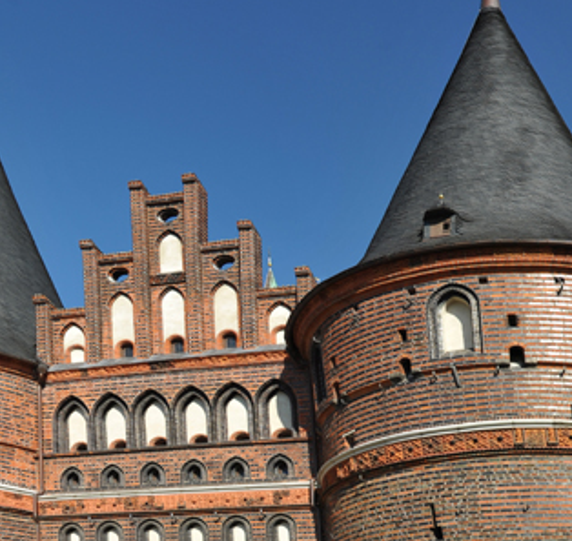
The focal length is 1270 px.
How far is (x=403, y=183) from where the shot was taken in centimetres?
2491

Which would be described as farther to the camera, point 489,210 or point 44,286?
point 44,286

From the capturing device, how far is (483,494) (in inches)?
799

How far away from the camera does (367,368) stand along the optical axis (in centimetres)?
2210

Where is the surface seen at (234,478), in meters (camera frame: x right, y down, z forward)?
(-1.06, 4.24, 25.89)

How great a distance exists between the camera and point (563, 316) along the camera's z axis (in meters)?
21.1

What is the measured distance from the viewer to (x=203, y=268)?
27.2 m

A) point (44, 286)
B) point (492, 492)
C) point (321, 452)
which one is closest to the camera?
point (492, 492)

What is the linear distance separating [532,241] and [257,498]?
26.4 ft

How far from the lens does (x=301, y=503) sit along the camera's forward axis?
25.2 meters

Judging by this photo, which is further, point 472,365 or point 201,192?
point 201,192

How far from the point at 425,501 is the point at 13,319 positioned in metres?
11.1

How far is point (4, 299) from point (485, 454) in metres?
12.3

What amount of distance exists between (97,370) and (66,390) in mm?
822

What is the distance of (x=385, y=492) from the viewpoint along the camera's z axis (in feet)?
70.3

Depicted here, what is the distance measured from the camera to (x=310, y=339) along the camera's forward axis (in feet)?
80.3

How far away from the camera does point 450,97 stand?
25.9 m

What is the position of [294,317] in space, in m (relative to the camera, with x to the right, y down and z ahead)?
(0.16, 0.91, 24.60)

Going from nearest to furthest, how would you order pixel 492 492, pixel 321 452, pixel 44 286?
pixel 492 492, pixel 321 452, pixel 44 286

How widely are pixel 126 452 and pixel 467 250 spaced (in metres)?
9.12

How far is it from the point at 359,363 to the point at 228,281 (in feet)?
18.4

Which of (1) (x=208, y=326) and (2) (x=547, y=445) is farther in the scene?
(1) (x=208, y=326)

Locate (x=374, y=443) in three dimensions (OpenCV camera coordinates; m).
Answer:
(1.49, 2.93, 21.62)
